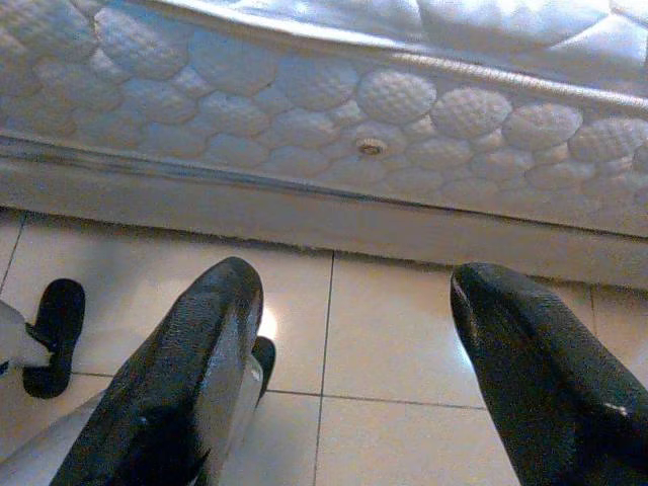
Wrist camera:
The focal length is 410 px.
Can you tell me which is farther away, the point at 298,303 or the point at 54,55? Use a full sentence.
Between the point at 298,303 and the point at 54,55, the object deeper in the scene is the point at 298,303.
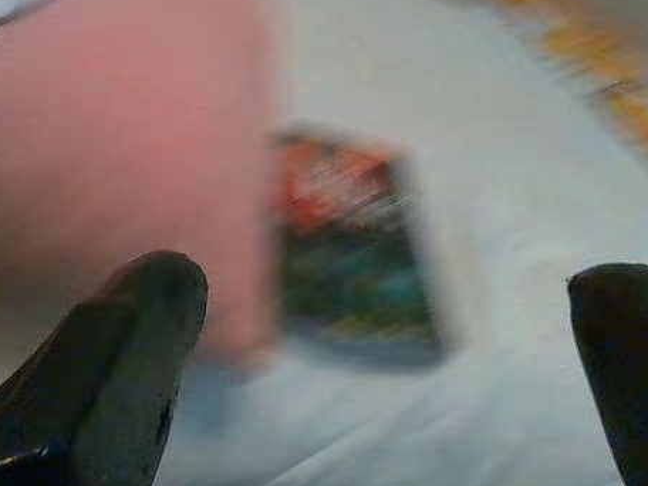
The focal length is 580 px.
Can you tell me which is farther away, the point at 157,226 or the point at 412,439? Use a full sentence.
Between the point at 157,226 and the point at 412,439, the object deeper in the scene is the point at 412,439.
